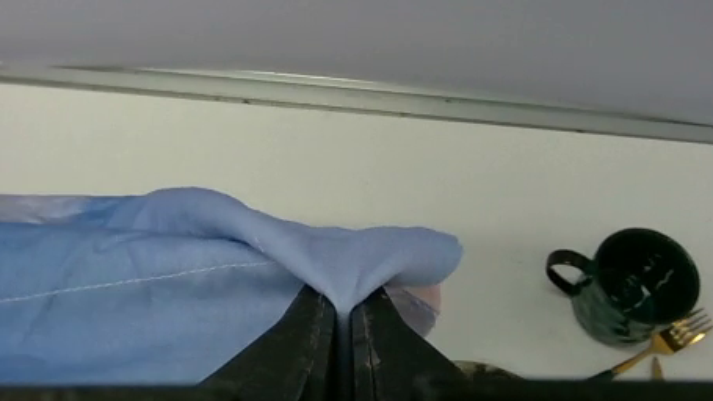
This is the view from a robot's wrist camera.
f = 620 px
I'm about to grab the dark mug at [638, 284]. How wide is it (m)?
0.106 m
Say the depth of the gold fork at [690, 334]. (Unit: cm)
57.6 cm
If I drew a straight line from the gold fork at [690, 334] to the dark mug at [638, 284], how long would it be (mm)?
69 mm
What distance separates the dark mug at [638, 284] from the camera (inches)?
22.7 in
